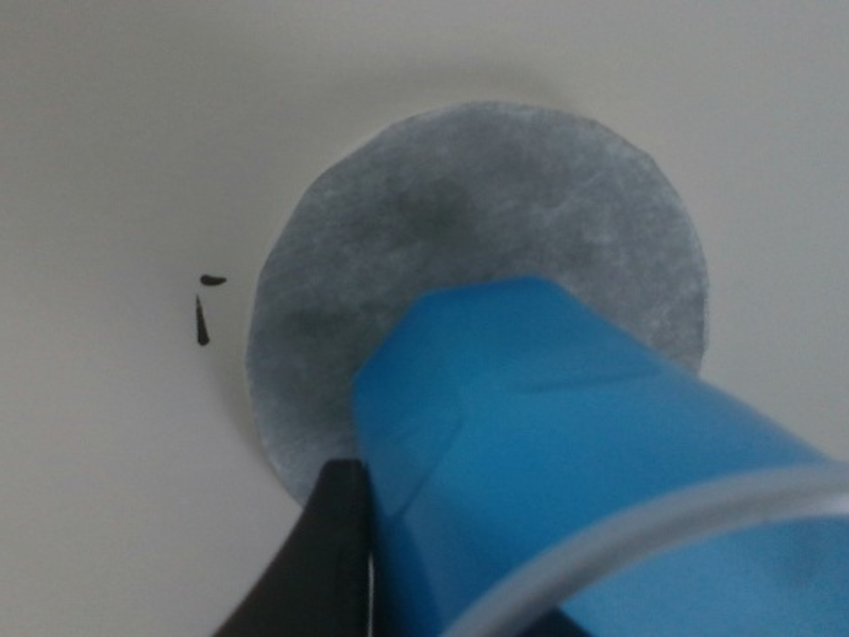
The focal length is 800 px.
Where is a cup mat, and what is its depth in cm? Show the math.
Pixel: (379, 230)
Edge pixels: (246, 347), (681, 200)
Size in pixels = √((681 − 246)² + (347 − 200)²) = 459 px
True size ≈ 7.7 cm
Depth = focal length × true size / size in pixels = 800 × 7.7 / 459 = 13.4 cm
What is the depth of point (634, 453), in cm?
13.3
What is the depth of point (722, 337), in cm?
16.9
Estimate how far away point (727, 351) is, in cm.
17.0
